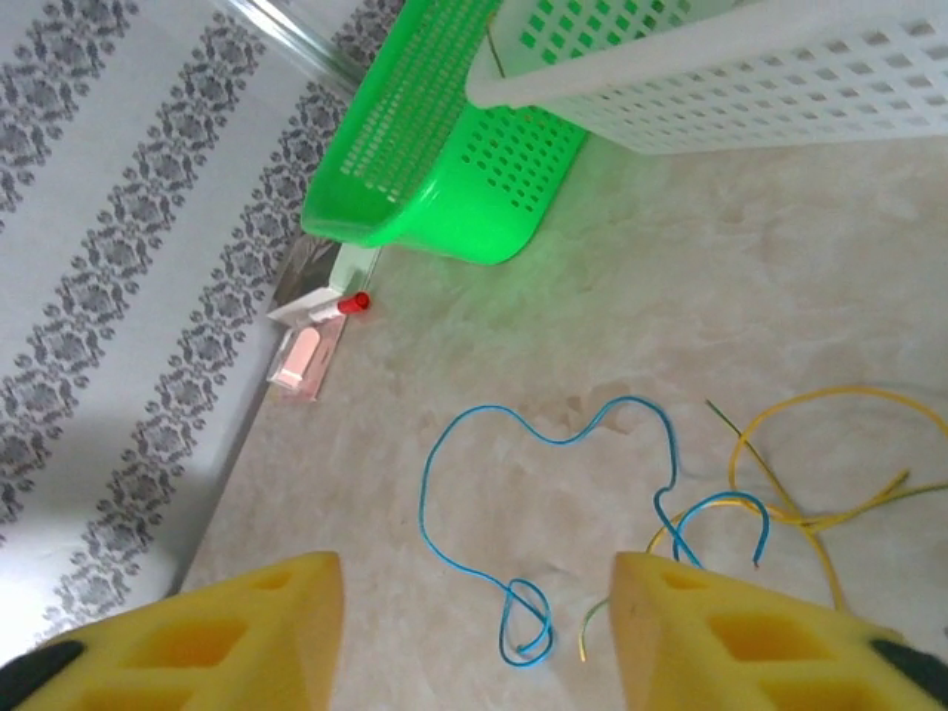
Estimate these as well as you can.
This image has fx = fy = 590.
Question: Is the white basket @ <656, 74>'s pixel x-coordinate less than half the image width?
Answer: No.

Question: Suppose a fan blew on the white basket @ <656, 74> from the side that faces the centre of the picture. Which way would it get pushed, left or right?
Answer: Right.

